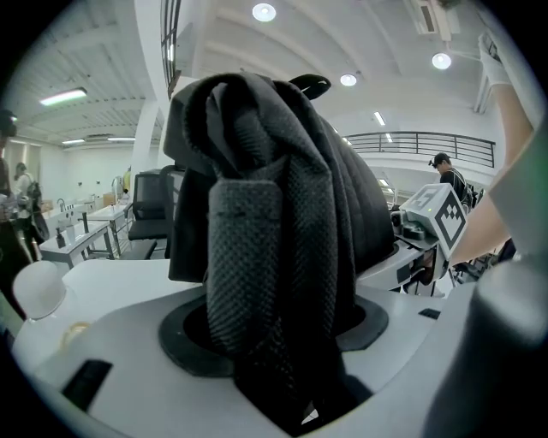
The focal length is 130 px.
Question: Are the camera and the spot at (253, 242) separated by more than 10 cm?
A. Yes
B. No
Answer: B

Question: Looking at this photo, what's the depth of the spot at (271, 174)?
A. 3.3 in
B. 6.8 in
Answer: A

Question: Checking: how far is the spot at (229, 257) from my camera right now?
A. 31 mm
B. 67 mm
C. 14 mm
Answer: B

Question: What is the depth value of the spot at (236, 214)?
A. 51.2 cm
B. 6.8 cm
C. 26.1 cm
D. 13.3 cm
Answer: B

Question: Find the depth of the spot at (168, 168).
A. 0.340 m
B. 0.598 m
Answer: B

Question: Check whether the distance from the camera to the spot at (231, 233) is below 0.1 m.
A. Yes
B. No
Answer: A

